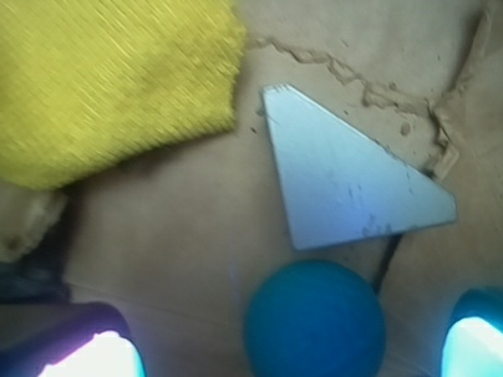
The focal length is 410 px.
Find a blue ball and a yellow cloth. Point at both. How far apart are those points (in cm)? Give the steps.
Blue ball: pixel (315, 330), depth ≈ 11.2 cm
Yellow cloth: pixel (59, 56), depth ≈ 10.2 cm
Difference in the image plane ≈ 9.8 cm
Depth difference = 11.2 − 10.2 = 1.0 cm
Straight-line distance = √(difference in the image plane² + depth difference²) = √(9.8² + 1.0²) = 9.9 cm
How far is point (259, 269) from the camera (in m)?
0.133
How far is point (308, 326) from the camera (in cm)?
11.3
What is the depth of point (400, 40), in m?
0.129
